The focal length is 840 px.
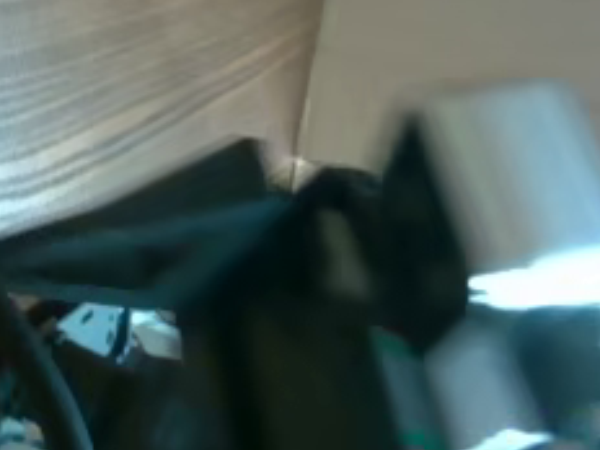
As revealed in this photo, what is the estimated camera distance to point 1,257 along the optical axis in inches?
7.24

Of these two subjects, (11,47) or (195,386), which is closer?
(195,386)

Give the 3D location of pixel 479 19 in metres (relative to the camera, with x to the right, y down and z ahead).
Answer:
(0.170, -0.203, 0.889)

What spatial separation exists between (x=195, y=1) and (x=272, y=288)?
19.13 inches

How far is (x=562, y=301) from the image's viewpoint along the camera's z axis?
15.0 cm

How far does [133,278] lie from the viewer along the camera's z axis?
206 millimetres

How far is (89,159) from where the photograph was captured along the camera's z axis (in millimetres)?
572

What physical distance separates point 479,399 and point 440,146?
0.166ft

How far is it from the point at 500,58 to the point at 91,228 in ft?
2.526

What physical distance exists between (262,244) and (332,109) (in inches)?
30.64

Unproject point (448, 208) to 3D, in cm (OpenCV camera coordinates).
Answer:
(2.3, -0.3, 14.9)

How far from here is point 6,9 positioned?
43.8 centimetres

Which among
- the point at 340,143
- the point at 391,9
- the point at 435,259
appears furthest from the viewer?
the point at 340,143

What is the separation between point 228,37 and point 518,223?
0.614 metres

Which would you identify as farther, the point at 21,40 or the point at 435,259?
the point at 21,40

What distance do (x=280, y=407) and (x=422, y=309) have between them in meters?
0.043

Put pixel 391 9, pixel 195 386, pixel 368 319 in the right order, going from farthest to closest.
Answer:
1. pixel 391 9
2. pixel 195 386
3. pixel 368 319

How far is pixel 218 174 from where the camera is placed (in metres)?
0.198

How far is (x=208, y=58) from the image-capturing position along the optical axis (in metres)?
0.700

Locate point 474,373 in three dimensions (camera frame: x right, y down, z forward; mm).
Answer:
(30, 27, 165)

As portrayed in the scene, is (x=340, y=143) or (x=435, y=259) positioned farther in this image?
(x=340, y=143)

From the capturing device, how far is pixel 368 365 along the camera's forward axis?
0.610 ft

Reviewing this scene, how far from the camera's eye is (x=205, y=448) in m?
0.210
